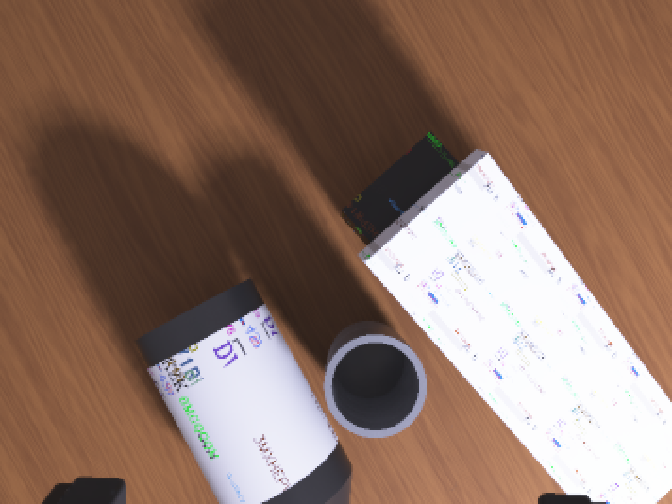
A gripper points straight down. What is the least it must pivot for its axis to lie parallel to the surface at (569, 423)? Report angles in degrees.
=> 71
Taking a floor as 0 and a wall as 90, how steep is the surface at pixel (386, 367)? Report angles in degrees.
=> 0
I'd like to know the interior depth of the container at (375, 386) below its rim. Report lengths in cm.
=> 6.0
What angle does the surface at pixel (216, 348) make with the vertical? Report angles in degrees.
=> 75
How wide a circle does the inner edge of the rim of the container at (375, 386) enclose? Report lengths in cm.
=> 4.0
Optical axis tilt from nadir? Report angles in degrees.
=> 1
